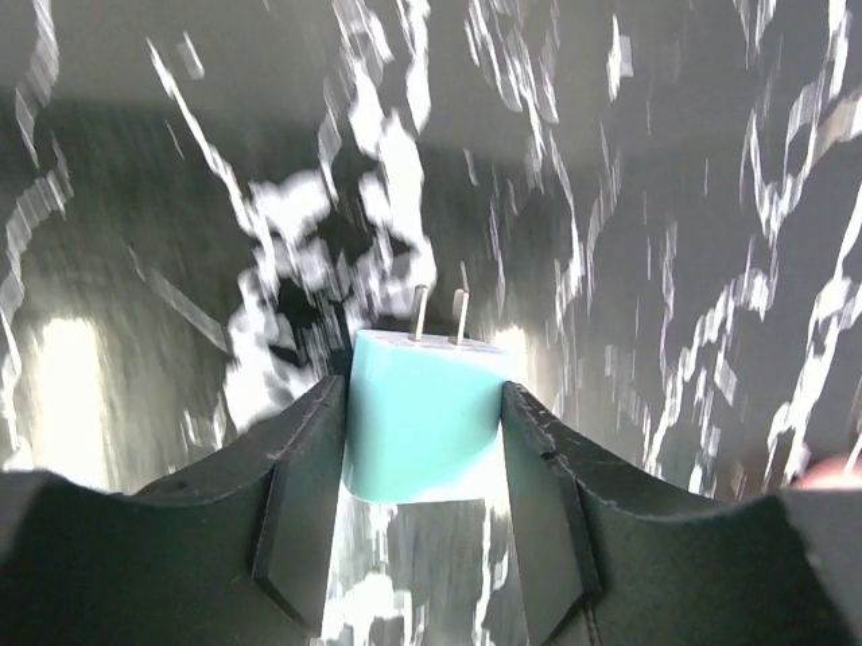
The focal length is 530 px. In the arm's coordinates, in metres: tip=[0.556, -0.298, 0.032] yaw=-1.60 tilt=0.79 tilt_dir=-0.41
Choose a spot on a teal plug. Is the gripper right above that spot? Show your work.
Teal plug: pixel (426, 393)
Where the gripper would land: (426, 396)
Gap right in the picture ≈ -0.005 m
Gap up in the picture ≈ 0.005 m
Picture right, in the arm's axes = (cos(yaw), sin(yaw)) = (cos(-1.60), sin(-1.60)) = (-0.029, -1.000)
Picture up, in the arm's axes = (-sin(yaw), cos(yaw)) = (1.000, -0.029)
Move = gap right · picture right + gap up · picture up = -0.005 · (-0.029, -1.000) + 0.005 · (1.000, -0.029) = (0.005, 0.005) m
Goal = tip + move = (0.556, -0.298) + (0.005, 0.005) = (0.561, -0.293) m
Distance to move = √(0.005² + 0.005²) = 0.007 m
Lined up (within 0.02 m)? 0.007 < 0.02, so yes
